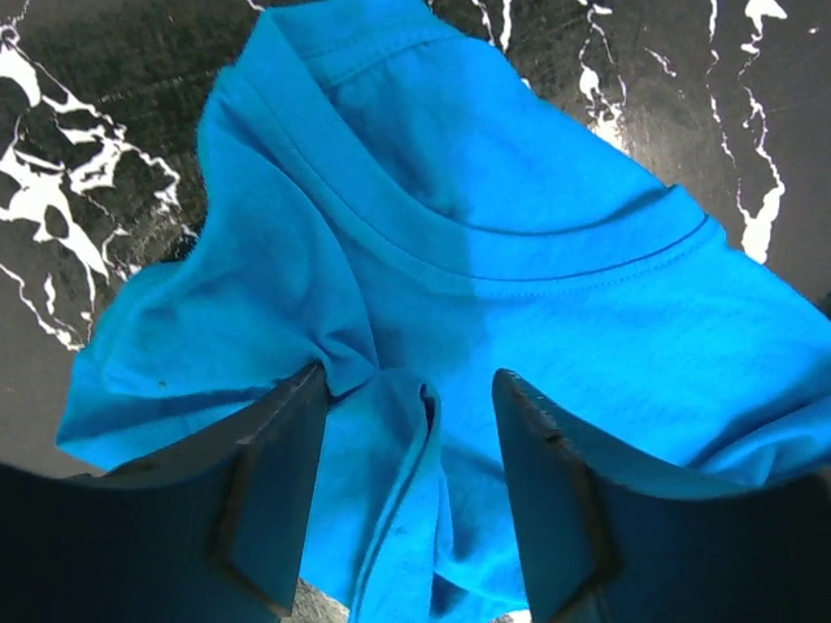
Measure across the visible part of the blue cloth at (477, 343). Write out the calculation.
True size ≈ 16.7 cm
Opposite edges: (331, 594), (597, 139)
Size in the image = √((597 - 331)² + (594 - 139)²) = 527 px
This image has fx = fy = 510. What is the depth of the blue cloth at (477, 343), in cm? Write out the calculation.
Distance = focal length · true size / size in the image = 510 · 16.7 / 527 = 16.2 cm
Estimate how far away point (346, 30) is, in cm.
13.1
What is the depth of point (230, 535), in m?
0.073
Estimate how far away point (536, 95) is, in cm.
15.1
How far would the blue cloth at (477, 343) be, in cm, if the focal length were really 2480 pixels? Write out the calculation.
Distance = focal length · true size / size in the image = 2480 · 16.7 / 527 = 78.6 cm
